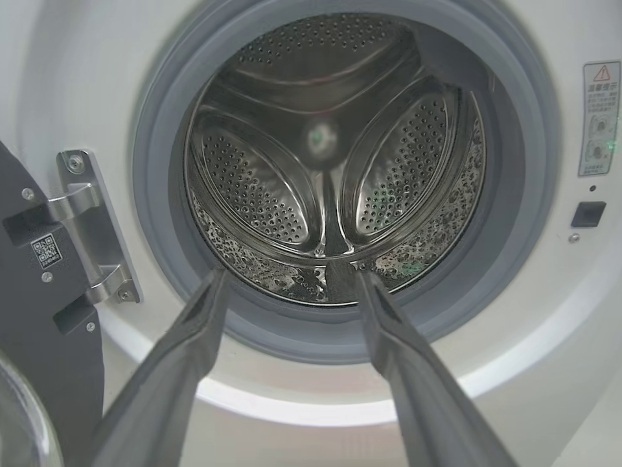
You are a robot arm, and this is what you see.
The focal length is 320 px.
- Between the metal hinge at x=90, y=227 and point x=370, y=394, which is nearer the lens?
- the metal hinge at x=90, y=227
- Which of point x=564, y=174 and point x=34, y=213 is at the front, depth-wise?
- point x=34, y=213
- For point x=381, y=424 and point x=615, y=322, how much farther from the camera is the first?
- roughly 2.9 inches
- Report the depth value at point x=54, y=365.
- roughly 8.3 inches
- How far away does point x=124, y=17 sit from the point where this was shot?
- roughly 7.8 inches
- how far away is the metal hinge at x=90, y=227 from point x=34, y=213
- roughly 2.2 inches
